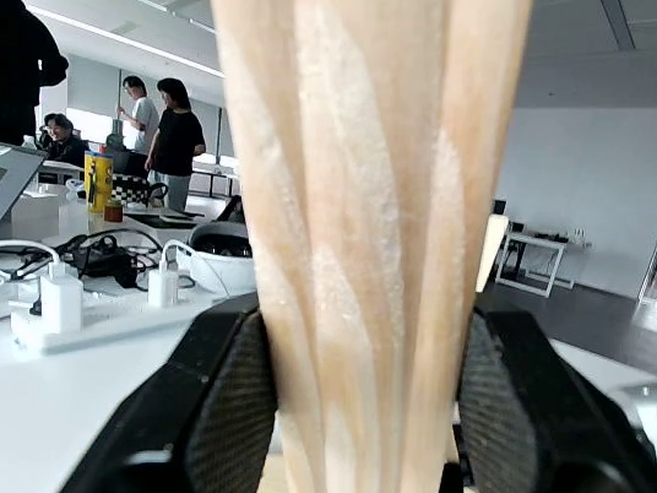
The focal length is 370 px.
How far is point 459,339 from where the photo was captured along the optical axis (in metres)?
0.07

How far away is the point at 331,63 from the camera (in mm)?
58

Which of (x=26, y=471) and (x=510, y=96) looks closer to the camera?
(x=510, y=96)

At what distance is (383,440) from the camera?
3.01 inches

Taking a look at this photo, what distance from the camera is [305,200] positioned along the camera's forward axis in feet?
0.21

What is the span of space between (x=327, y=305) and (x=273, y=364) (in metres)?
0.02

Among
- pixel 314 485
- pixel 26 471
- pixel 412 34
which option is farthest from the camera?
pixel 26 471

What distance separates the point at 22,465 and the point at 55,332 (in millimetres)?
192

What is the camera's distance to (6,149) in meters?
0.88

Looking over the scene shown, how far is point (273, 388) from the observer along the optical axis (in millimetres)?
79

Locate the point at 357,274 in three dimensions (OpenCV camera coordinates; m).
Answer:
(0.005, 0.005, 0.064)

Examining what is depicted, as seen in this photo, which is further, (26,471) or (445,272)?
(26,471)

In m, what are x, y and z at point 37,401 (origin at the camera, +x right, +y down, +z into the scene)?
(-0.262, 0.141, 0.350)

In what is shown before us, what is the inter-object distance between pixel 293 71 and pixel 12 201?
0.92 m

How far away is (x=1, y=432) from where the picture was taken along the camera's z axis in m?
0.30

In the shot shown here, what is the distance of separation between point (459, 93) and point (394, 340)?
0.04 m

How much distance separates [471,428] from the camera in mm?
69

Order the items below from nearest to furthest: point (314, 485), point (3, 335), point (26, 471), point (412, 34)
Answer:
point (412, 34)
point (314, 485)
point (26, 471)
point (3, 335)

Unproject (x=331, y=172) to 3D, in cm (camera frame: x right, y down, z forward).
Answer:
(0.1, -1.2, 6.1)

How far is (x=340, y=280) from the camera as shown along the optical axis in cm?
6.5

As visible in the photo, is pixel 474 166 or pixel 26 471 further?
pixel 26 471

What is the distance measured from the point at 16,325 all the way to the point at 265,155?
1.760 feet

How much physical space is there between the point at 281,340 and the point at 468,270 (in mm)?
39
